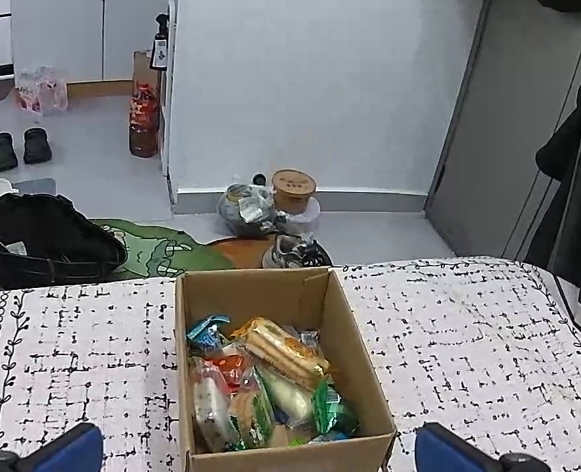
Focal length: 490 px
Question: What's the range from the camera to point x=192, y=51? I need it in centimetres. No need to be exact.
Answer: Approximately 131cm.

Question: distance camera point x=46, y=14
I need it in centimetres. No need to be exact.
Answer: Approximately 205cm.

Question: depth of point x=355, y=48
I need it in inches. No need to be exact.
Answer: Approximately 56in.

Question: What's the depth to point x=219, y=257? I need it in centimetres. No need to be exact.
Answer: Approximately 137cm.

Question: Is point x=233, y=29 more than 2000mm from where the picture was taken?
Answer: No.

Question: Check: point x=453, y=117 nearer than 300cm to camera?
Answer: Yes.

